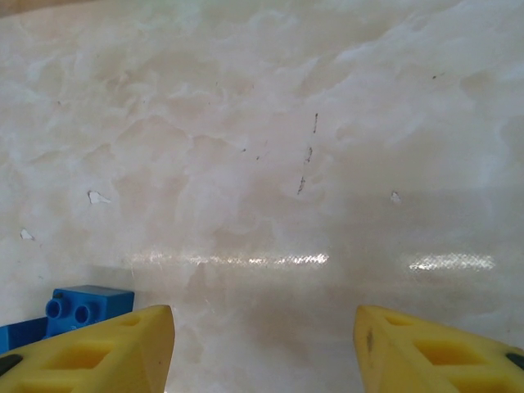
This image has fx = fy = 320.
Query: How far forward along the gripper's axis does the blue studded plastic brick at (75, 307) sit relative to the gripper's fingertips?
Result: Roughly 4.1 cm ahead of the tips.
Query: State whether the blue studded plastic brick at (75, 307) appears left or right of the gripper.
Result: The blue studded plastic brick at (75, 307)? left.
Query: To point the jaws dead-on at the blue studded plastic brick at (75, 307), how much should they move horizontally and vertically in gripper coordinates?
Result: Move the gripper 8.5 cm to the left and 3.5 cm down.
